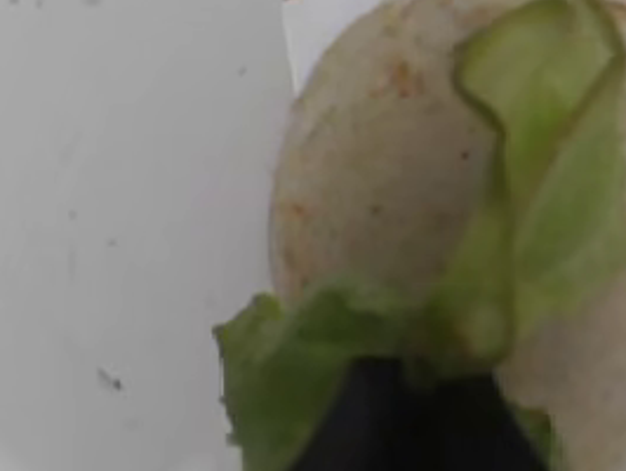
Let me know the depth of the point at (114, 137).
The depth is 8.2 inches.
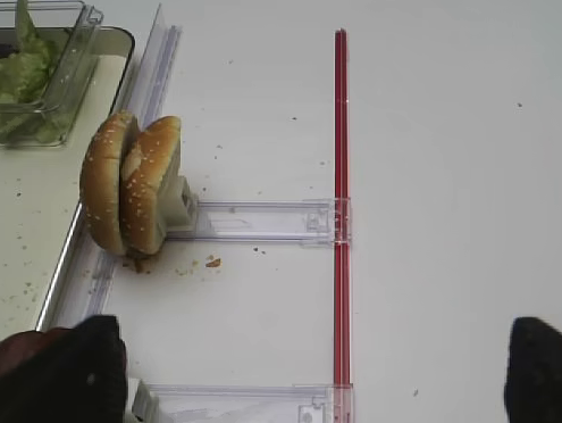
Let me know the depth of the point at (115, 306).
The depth is 14.9 inches.
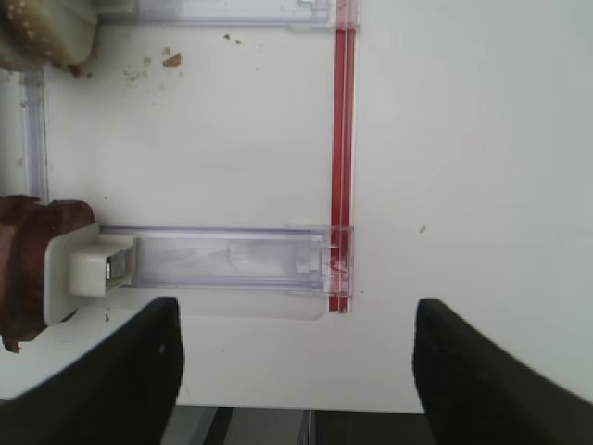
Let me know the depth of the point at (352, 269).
The depth is 9.7 inches.
